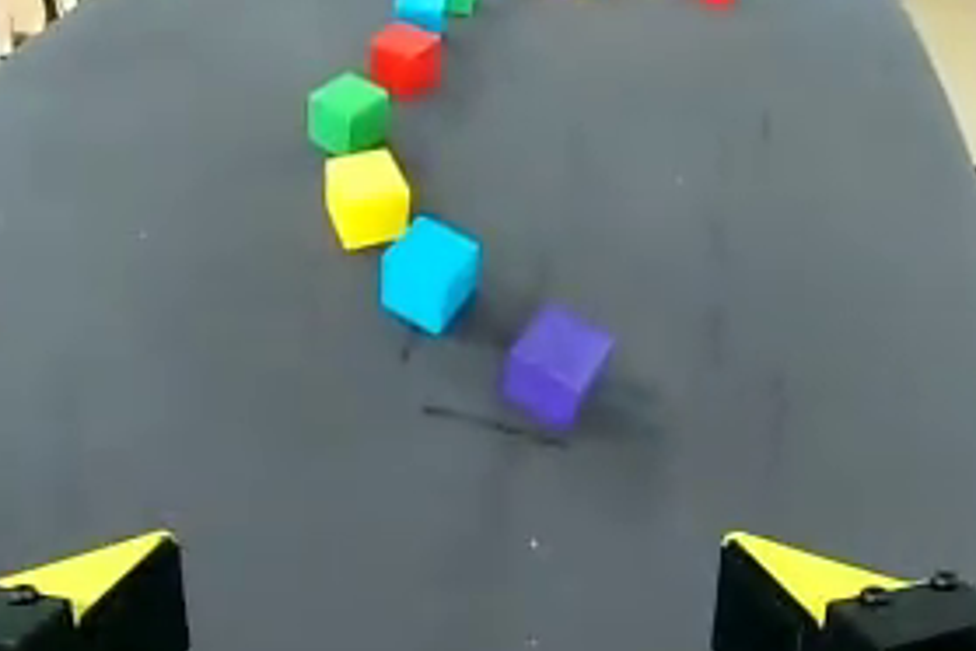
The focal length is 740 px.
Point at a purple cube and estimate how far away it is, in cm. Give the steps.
Position in the image: (557, 362)
Edges: (525, 419), (579, 317)
Span in pixels = sqrt((579 - 525)^2 + (419 - 317)^2) = 115 px
Real span ≈ 4.5 cm
Distance from the camera = focal length * real span / span in pixels = 740 * 4.5 / 115 = 29.0 cm
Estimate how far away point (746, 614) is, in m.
0.095
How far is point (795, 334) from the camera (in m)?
0.325
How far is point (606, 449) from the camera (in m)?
0.278
